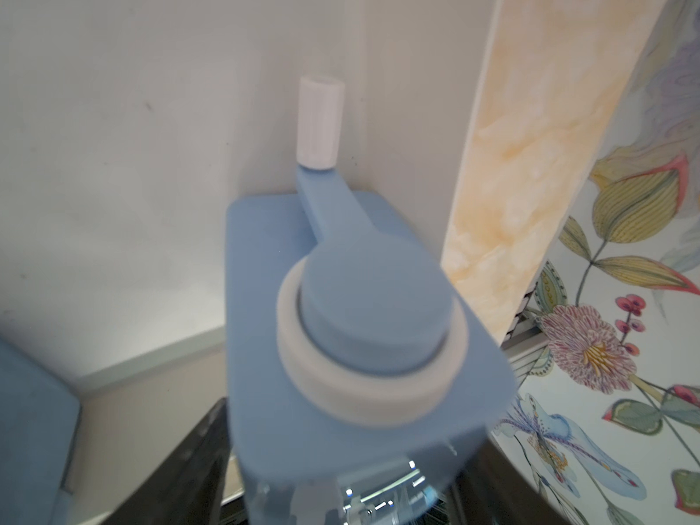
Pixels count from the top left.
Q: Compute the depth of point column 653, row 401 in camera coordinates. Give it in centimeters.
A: About 27 centimeters
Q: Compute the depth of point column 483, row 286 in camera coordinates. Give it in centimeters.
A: About 20 centimeters
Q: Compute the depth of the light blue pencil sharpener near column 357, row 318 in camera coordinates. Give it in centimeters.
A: About 5 centimeters
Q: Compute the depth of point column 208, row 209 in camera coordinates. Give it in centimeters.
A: About 9 centimeters
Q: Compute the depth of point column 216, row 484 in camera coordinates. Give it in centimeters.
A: About 8 centimeters
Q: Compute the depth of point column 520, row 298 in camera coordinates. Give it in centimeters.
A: About 24 centimeters
